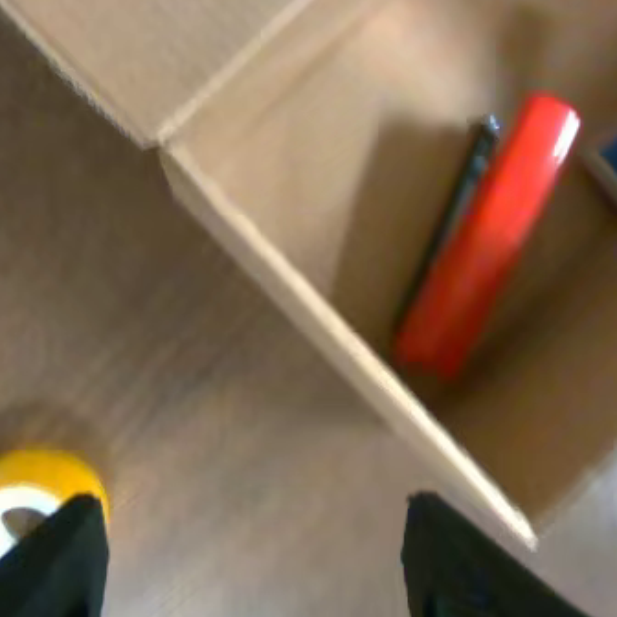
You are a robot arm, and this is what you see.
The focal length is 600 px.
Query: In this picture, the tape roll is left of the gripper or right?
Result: Left.
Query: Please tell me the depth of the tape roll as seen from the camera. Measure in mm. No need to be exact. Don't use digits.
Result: Two hundred eighteen millimetres.
